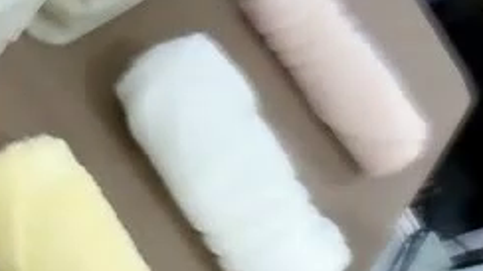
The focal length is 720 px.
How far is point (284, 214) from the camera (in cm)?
48.3
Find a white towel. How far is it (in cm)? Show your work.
Position in the image: (194, 119)
Endpoints: (181, 209), (279, 146)
Span in pixels = sqrt((279 - 181)**2 + (209 - 146)**2) = 117 px
Real span ~ 8.1 cm
Distance from the camera = focal length * real span / span in pixels = 720 * 8.1 / 117 = 49.8 cm
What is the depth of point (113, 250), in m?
0.40
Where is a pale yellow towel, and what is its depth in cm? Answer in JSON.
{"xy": [54, 242], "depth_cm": 38.2}
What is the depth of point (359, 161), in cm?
66.1
